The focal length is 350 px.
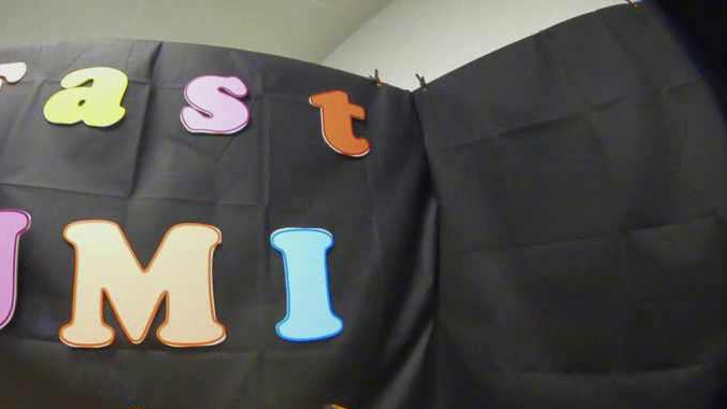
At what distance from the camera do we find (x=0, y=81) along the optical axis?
0.488m

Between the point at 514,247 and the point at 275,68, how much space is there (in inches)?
36.49

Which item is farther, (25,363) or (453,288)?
(453,288)

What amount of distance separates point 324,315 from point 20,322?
2.300 ft

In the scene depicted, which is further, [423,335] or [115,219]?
[423,335]

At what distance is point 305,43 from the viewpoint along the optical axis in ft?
6.747

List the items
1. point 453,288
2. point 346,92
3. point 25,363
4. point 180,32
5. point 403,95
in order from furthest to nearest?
point 180,32, point 403,95, point 346,92, point 453,288, point 25,363

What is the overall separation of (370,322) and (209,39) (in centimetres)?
204.4

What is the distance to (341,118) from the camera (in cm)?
106.9

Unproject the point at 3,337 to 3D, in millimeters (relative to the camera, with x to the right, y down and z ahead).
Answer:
(-683, 279, 337)

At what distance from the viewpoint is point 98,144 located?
0.614m

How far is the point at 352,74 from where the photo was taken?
3.942 feet

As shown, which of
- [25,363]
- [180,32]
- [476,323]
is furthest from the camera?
[180,32]

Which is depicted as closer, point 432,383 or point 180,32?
point 432,383

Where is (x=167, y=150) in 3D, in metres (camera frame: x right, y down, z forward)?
(-0.451, -0.164, 0.713)

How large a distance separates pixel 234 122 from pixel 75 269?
0.578m

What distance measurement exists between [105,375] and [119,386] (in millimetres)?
42

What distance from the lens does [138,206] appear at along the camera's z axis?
625 millimetres

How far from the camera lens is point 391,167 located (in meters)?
1.112

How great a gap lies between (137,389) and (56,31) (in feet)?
7.426

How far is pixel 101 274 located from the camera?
52.3 centimetres

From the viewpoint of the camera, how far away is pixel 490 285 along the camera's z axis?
94.1cm

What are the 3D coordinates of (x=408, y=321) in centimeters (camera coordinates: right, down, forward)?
(14.6, 36.7, 94.0)
